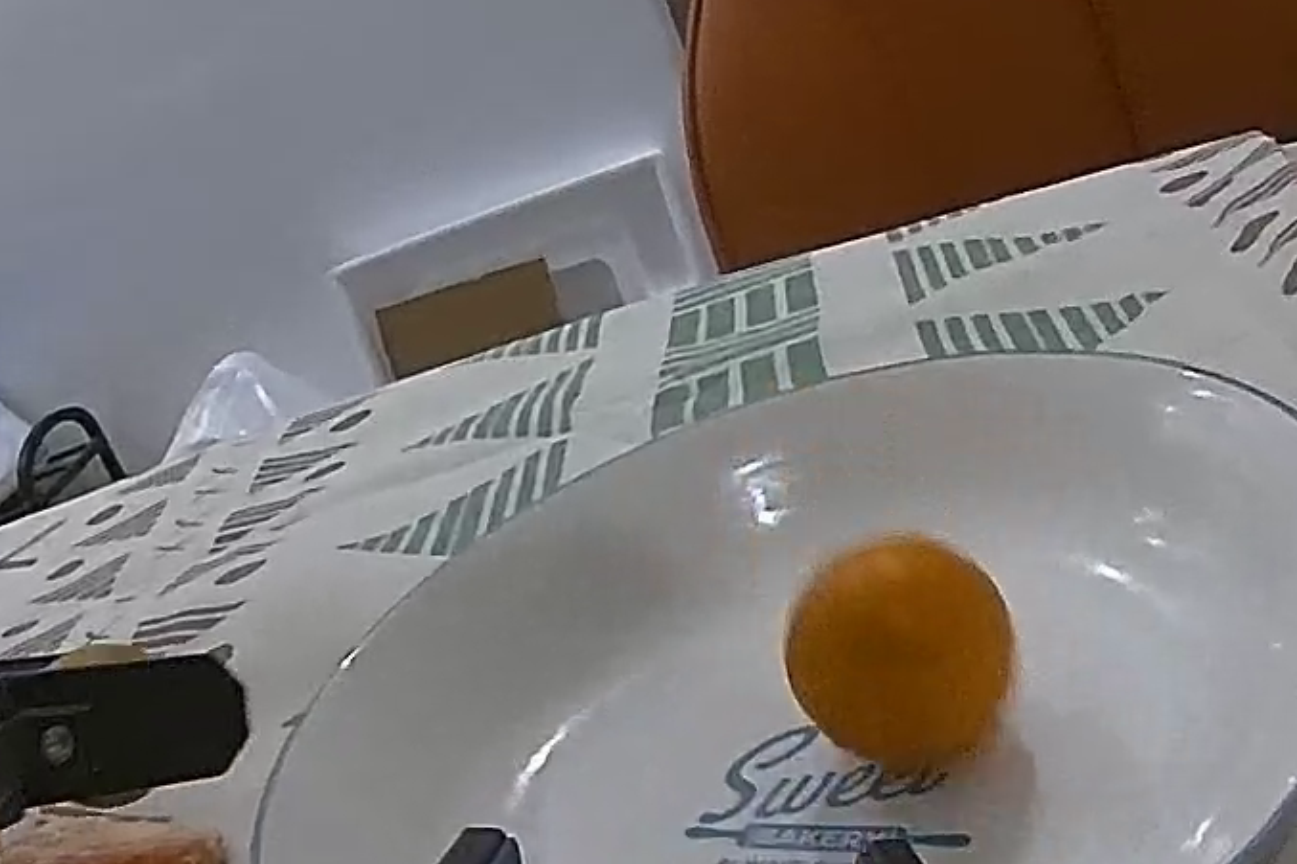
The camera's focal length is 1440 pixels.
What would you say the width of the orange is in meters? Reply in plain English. Around 0.042 m across.
